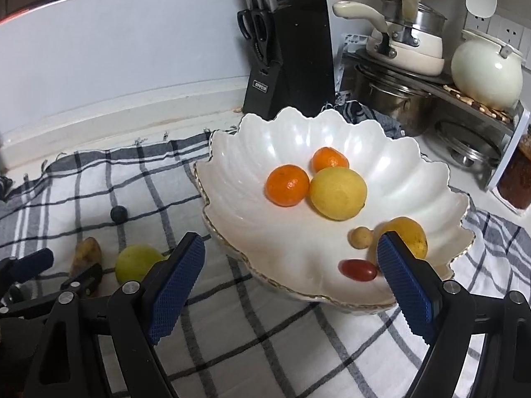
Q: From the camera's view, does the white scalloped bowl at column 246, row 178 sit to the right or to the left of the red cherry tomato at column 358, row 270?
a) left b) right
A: a
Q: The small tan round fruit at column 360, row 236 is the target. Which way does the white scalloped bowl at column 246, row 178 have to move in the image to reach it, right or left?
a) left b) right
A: b
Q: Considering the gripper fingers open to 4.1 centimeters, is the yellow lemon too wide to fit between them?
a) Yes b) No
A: a
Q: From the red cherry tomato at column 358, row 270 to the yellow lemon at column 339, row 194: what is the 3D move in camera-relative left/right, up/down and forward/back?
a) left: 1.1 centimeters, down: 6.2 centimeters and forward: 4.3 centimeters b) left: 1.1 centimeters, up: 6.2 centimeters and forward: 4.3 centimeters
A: b
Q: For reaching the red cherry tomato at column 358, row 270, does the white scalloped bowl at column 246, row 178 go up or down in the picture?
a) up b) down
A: b
